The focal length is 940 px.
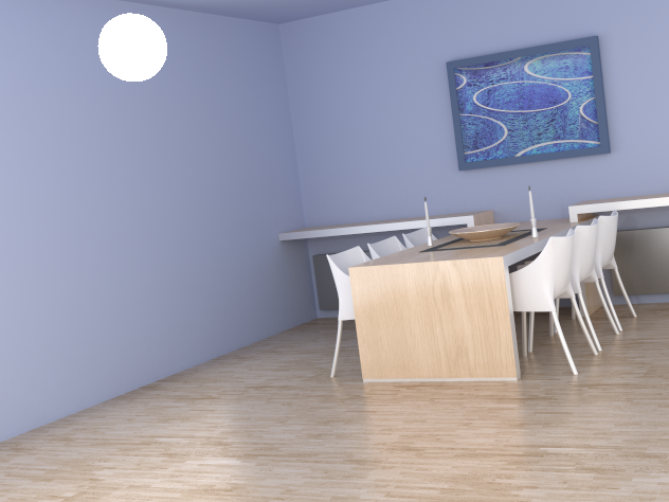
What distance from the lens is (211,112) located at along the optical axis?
7.51m

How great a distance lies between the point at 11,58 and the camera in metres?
5.81

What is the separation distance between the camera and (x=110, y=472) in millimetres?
4626

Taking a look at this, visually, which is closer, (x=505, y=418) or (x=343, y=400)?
(x=505, y=418)

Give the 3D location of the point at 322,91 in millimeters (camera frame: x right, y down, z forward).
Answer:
(-107, -1420, 8357)

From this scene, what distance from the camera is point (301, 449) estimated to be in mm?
4570

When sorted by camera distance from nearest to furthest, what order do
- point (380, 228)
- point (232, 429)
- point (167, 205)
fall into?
point (232, 429), point (167, 205), point (380, 228)

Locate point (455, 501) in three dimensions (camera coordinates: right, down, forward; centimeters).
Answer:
(47, 96, 359)

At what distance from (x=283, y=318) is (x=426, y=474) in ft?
14.3

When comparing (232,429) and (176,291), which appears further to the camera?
(176,291)

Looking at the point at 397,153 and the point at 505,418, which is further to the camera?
the point at 397,153

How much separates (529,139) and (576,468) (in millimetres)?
4099

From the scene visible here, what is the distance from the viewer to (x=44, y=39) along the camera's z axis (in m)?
6.06

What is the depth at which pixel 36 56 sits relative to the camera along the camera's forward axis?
5.99 m

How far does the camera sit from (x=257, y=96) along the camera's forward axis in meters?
8.10

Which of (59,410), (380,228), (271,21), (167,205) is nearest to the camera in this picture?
(59,410)

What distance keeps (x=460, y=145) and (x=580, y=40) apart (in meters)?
1.27

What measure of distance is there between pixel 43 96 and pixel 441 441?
3403 mm

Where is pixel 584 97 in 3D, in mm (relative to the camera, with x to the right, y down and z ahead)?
(1936, -1183, 7157)

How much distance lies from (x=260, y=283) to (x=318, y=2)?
237cm

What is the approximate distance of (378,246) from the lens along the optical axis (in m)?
6.76

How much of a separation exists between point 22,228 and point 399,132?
3.43 meters

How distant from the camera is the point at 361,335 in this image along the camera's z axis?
579 centimetres
